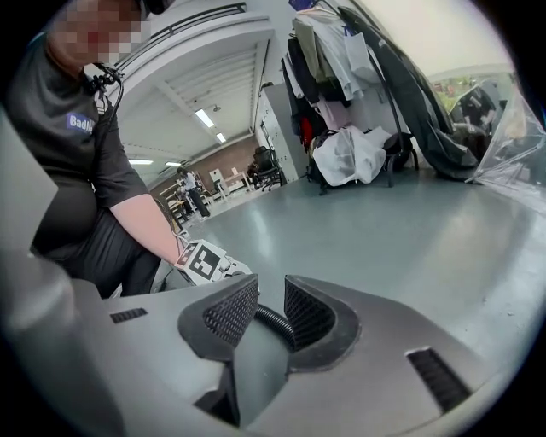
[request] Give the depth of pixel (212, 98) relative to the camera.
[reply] ~248cm
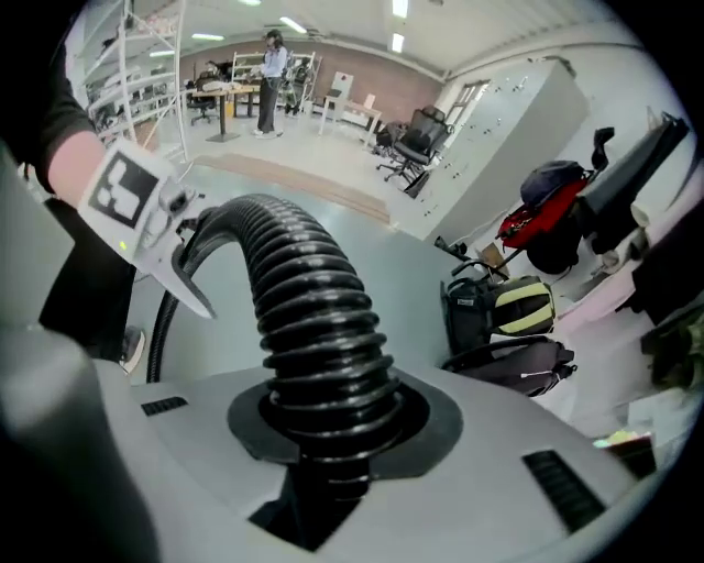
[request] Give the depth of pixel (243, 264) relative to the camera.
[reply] ~55cm
